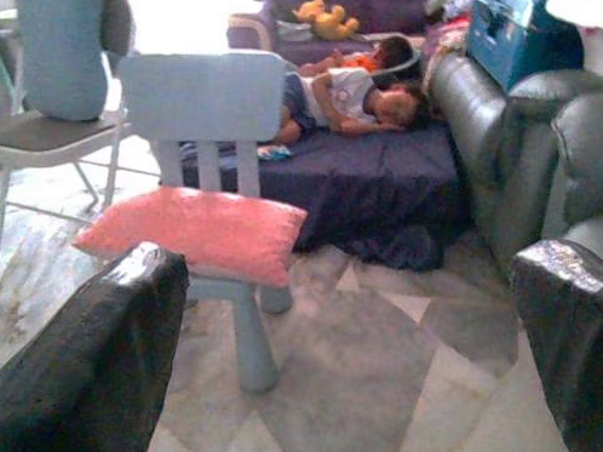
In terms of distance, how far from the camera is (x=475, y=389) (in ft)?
3.38

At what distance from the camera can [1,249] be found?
1543 millimetres

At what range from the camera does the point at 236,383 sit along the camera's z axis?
1.07 meters

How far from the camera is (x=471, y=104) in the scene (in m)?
1.35

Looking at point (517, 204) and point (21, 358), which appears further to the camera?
point (517, 204)

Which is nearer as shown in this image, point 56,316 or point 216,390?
point 56,316

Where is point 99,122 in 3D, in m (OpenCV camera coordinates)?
(-0.547, -0.279, 1.354)

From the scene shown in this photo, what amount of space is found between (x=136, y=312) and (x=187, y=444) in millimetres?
987

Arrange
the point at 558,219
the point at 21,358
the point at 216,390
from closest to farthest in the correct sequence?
the point at 21,358, the point at 558,219, the point at 216,390

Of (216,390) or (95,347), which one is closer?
(95,347)

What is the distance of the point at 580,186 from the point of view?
0.79m

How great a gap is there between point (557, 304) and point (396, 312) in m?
1.19

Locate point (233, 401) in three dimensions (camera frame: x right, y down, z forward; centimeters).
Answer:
(-14.2, 36.6, 102.8)

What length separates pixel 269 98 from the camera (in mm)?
1027

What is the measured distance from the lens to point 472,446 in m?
0.92

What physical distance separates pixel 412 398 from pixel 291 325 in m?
0.34

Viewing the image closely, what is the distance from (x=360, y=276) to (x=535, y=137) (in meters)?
0.57

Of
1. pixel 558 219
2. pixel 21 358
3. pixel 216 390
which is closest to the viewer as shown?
pixel 21 358

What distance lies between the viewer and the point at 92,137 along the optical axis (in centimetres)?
127.4

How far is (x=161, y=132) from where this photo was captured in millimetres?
1082

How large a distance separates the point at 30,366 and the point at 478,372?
1130mm

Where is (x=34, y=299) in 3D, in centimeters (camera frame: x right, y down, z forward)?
(-71.1, 19.7, 132.8)

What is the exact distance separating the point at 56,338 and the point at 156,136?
1.08 m
